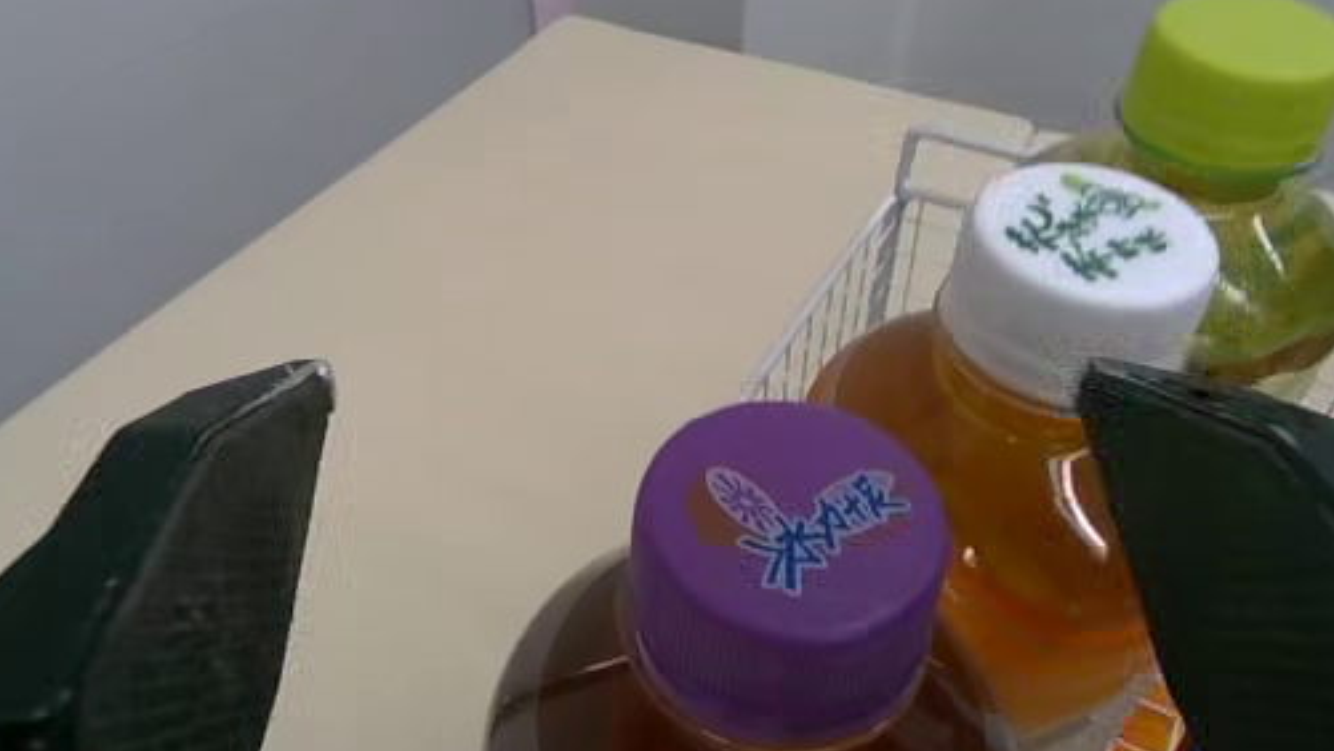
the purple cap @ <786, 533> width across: 2.8cm
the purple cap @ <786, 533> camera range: 9.3cm
